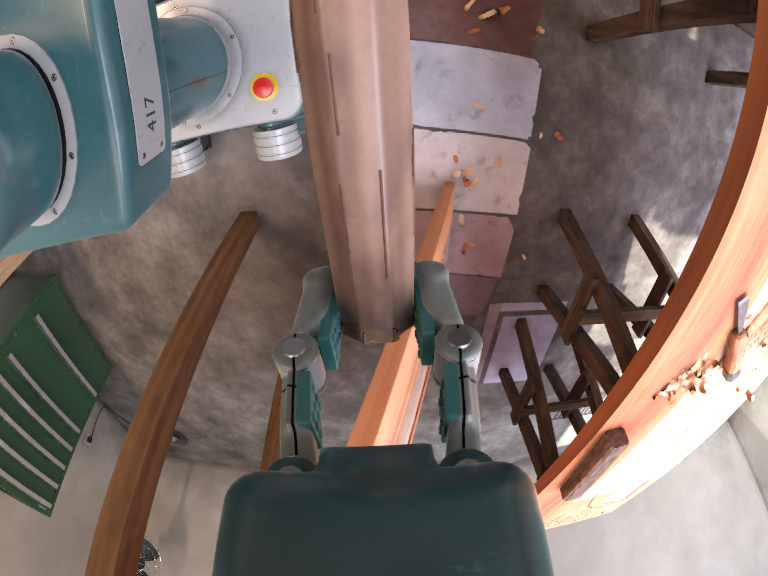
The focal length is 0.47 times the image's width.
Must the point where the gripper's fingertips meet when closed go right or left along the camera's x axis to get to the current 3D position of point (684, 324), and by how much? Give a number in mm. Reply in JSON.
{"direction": "right", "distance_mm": 395}

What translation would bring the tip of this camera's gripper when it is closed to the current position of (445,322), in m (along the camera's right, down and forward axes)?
(0.019, 0.005, -0.020)

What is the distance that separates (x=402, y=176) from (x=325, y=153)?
1.9 cm

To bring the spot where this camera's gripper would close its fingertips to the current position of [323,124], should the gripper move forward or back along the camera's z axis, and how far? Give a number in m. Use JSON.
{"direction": "back", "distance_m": 0.047}

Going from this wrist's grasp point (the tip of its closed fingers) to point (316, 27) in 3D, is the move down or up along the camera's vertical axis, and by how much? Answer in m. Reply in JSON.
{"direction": "up", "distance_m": 0.057}

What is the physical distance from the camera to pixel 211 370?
5.451 feet

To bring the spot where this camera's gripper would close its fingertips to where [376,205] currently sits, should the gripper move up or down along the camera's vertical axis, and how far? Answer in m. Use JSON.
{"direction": "up", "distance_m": 0.024}

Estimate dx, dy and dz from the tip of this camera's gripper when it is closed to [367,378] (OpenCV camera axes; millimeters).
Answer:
(-76, 427, 1576)

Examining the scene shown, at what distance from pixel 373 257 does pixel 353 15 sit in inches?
2.28

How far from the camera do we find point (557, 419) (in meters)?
2.080

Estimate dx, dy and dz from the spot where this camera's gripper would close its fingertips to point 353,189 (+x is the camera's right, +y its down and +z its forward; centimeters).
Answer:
(-0.5, -2.7, -3.9)

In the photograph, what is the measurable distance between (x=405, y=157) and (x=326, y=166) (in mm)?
19

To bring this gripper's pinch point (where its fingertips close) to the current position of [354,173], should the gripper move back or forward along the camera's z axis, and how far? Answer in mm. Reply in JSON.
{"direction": "back", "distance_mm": 41}

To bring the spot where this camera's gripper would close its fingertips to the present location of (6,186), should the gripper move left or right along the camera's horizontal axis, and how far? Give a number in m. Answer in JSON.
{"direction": "left", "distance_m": 0.223}

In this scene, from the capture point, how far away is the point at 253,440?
214.4cm

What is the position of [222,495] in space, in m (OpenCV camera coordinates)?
(-1.226, 1.576, 2.260)

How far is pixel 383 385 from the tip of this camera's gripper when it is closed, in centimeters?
40.9

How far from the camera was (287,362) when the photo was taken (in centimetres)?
9.1

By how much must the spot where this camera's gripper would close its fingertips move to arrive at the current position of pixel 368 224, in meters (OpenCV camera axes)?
(-0.001, -0.020, -0.033)

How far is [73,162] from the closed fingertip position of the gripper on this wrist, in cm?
24.6
